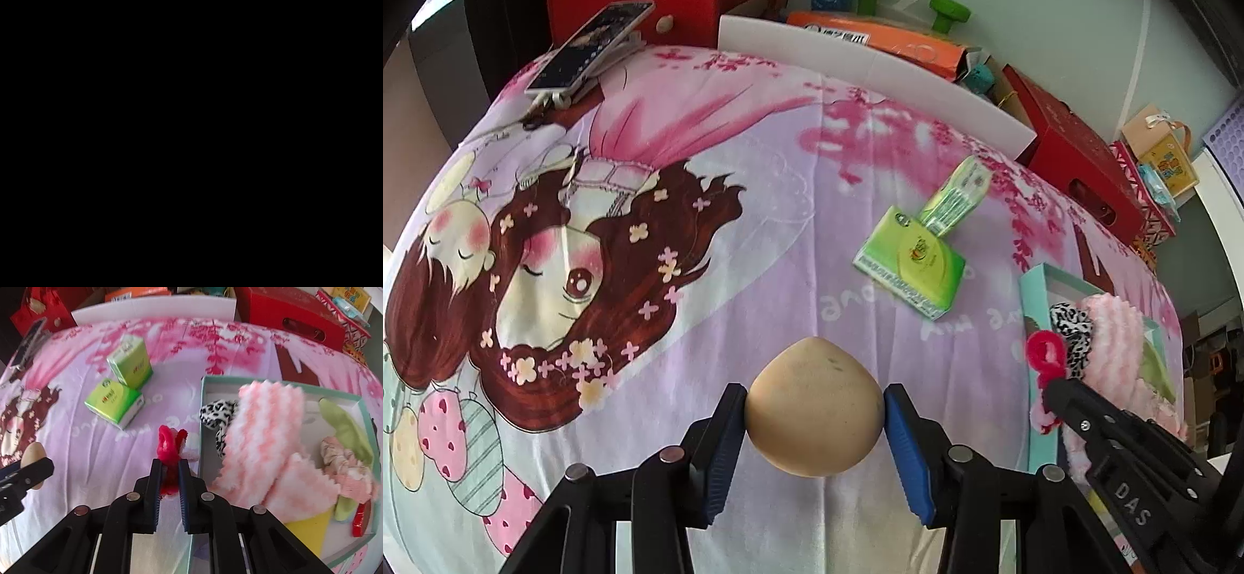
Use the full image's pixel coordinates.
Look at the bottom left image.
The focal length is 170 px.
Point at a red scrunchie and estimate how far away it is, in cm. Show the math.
Pixel: (169, 461)
Edge pixels: (163, 494), (173, 428)
Span in pixels = sqrt((173 - 163)^2 + (494 - 428)^2) = 67 px
True span ≈ 5.2 cm
Distance from the camera = focal length * true span / span in pixels = 170 * 5.2 / 67 = 13.2 cm
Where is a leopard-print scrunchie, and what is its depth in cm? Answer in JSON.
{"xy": [216, 415], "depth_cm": 13.4}
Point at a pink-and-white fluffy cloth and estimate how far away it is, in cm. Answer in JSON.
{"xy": [261, 433], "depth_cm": 10.9}
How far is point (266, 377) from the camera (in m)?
0.210
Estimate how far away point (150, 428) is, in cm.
19.5
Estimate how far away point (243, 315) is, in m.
0.354
